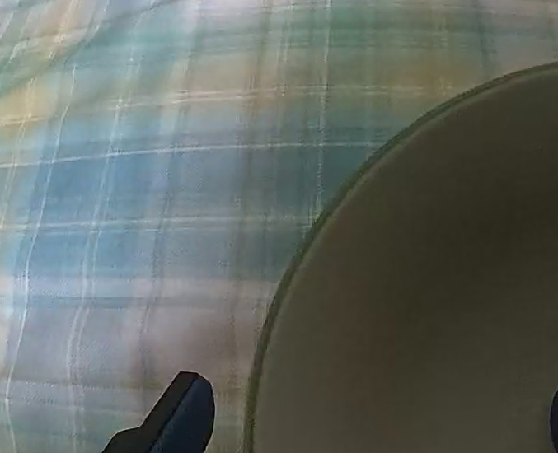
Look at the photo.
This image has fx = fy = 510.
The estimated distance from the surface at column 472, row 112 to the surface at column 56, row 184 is 17.8 cm.
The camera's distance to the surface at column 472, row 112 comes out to 7.9 cm.
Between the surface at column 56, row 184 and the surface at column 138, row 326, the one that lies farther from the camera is the surface at column 56, row 184.
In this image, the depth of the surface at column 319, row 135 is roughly 18.8 cm.
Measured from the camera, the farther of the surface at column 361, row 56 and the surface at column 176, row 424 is the surface at column 361, row 56.
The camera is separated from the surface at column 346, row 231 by 8.1 cm.
